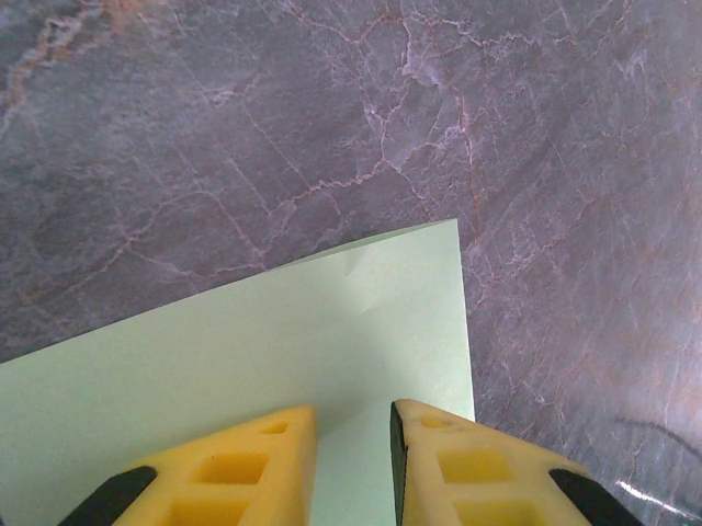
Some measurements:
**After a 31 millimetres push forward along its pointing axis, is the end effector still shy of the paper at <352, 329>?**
no

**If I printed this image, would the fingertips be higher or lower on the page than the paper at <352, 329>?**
lower

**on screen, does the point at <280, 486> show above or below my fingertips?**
below

